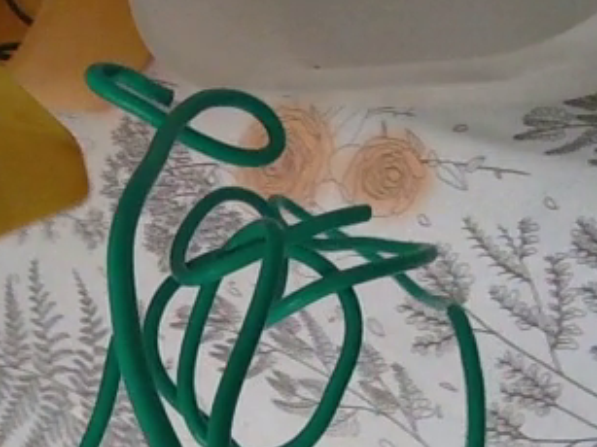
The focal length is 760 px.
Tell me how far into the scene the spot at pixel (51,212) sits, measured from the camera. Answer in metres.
approx. 0.161 metres
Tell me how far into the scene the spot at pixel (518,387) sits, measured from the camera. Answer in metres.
approx. 0.218 metres
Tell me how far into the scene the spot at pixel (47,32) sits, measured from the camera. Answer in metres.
approx. 0.255 metres
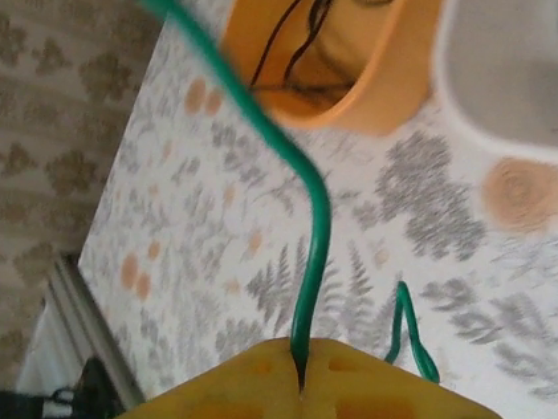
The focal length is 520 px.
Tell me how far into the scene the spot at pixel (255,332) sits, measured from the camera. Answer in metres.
approx. 0.393 metres
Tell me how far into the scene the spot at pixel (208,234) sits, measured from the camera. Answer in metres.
approx. 0.464 metres
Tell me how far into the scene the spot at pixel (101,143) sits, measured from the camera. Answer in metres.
approx. 0.726 metres
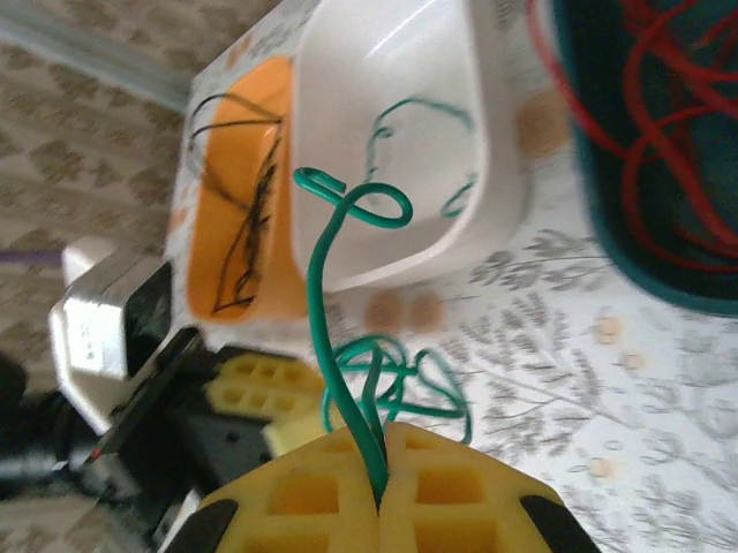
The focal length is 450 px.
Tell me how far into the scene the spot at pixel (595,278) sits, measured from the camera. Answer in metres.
approx. 0.235 metres
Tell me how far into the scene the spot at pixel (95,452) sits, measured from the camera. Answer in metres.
approx. 0.178 metres
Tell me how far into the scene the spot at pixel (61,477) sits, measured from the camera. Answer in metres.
approx. 0.210 metres
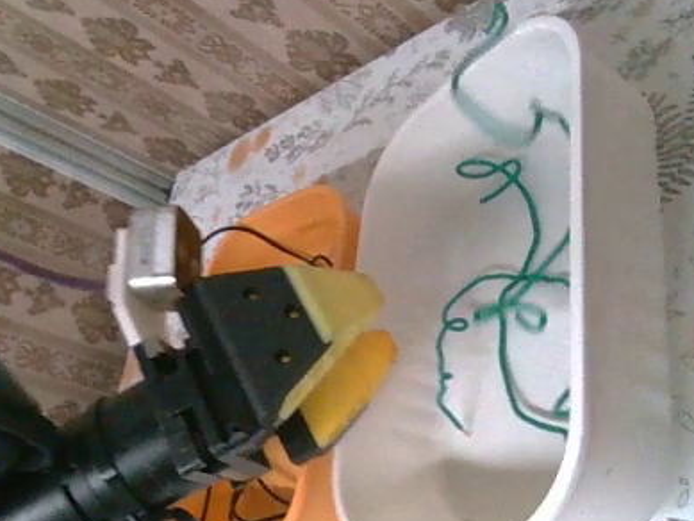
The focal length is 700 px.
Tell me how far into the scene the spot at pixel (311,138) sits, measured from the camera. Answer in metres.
approx. 0.631 metres
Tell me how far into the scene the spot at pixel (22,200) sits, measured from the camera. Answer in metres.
approx. 0.795 metres
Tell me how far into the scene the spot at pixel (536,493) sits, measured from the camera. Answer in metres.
approx. 0.335 metres
